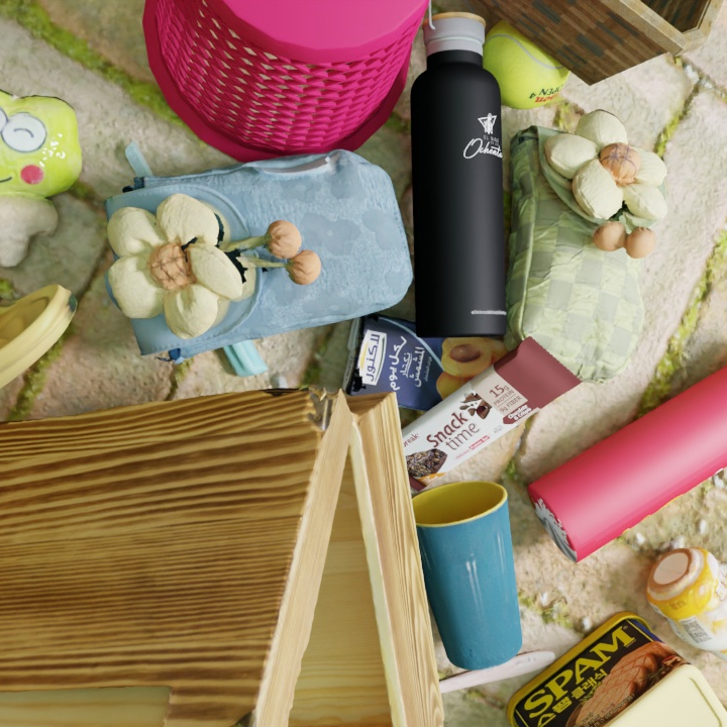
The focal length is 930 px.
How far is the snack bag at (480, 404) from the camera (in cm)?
65.1
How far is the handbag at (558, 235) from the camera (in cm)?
64.5
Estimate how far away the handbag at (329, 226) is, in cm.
59.1
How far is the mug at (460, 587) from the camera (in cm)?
68.1
